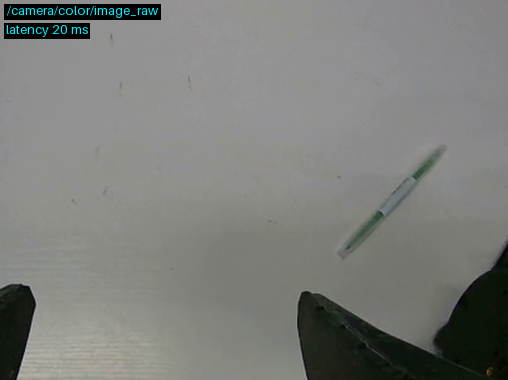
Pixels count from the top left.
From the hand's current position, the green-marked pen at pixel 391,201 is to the right.
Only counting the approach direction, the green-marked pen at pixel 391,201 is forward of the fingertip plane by 222 millimetres.
